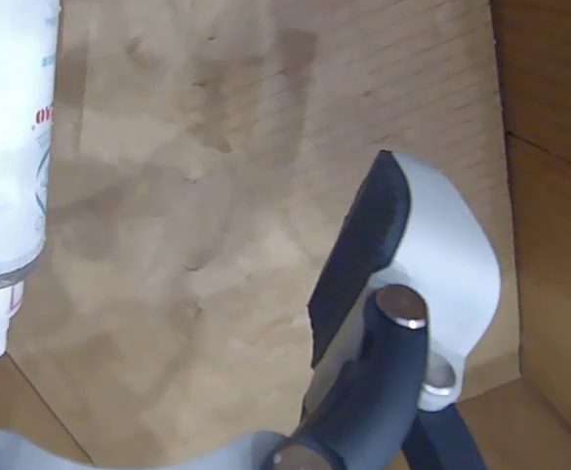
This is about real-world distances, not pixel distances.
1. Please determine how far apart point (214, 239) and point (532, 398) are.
around 16.4 cm
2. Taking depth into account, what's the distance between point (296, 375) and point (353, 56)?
around 14.9 cm
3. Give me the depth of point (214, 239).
around 18.9 cm
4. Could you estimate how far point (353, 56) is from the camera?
around 16.4 cm
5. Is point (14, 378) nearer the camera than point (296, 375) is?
yes
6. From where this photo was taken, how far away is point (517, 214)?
around 21.6 cm
